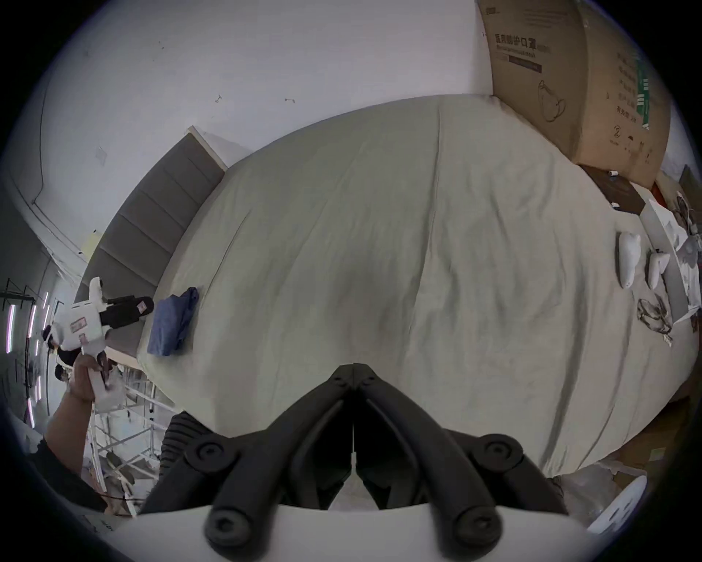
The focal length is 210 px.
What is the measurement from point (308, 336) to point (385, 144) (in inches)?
19.81

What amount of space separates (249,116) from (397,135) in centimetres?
83.8

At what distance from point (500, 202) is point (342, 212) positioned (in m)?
0.29

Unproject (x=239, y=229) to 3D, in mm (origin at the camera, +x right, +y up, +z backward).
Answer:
(-312, 145, -516)

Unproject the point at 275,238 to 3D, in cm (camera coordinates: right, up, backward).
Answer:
(-16.4, 9.3, -42.7)

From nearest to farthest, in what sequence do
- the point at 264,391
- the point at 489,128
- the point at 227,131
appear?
the point at 264,391 → the point at 489,128 → the point at 227,131

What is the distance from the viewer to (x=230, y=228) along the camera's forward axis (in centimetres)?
54.4

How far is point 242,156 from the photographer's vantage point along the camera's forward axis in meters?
0.98

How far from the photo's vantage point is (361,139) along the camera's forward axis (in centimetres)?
53.2

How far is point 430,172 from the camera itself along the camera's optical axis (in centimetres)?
36.3

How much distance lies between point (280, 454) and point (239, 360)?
0.33 meters

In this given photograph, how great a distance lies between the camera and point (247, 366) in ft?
0.98

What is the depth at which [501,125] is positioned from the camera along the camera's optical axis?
383 millimetres

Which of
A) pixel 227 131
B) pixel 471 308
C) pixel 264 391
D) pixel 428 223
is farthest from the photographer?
pixel 227 131

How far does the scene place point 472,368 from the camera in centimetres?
19.8

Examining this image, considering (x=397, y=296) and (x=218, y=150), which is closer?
(x=397, y=296)

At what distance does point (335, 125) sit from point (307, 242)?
63.7 cm

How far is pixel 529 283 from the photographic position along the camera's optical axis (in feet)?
0.69

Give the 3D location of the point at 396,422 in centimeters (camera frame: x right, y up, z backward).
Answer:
(1.6, -4.9, -6.0)

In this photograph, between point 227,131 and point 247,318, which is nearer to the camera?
point 247,318

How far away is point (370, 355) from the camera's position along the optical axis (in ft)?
0.81

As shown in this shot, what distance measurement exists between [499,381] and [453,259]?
0.17m

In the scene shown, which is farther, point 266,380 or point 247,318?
point 247,318
